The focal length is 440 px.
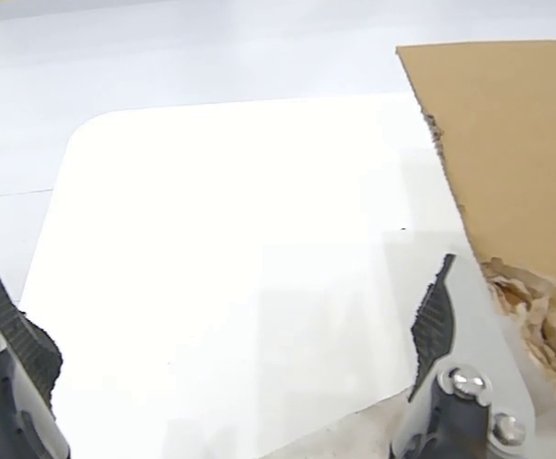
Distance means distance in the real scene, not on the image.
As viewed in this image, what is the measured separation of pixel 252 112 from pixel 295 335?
249 mm

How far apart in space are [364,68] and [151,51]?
0.935m

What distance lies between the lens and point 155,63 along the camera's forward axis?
6.165 ft

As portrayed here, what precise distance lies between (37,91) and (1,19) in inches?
32.90

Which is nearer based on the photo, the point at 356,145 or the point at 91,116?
the point at 356,145

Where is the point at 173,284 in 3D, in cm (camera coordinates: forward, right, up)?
(31.8, -7.6, -4.1)

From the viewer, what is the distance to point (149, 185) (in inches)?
15.09

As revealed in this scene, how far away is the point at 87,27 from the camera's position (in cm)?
209.8

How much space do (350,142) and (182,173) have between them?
160 millimetres

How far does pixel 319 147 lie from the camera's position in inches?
16.63

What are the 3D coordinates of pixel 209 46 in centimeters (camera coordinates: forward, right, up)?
(197.8, -30.8, 82.8)

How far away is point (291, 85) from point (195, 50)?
50.6cm

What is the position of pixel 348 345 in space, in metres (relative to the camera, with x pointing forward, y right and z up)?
(0.294, 0.046, -0.076)

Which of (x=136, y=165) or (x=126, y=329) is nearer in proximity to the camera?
(x=126, y=329)

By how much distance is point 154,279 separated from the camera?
1.050ft

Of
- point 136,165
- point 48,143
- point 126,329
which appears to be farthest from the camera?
point 48,143

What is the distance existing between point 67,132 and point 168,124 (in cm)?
132.6

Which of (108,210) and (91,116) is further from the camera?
(91,116)

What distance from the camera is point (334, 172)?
15.81 inches

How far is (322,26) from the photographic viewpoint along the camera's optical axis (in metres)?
2.112

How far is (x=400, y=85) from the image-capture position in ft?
5.939

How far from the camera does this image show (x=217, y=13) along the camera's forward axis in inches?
86.35

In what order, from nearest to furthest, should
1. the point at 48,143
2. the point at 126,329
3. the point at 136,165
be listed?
the point at 126,329 < the point at 136,165 < the point at 48,143
